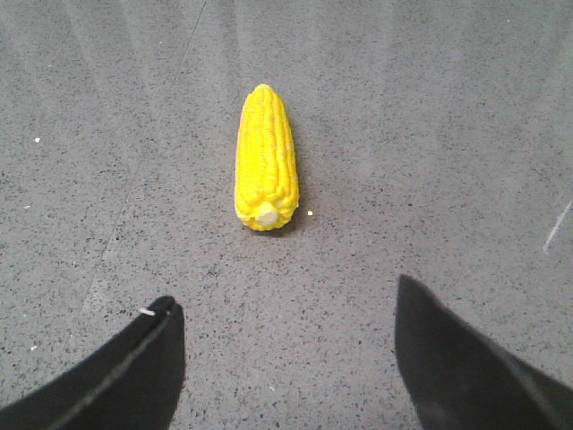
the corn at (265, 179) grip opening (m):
0.046
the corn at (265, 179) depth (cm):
31.8
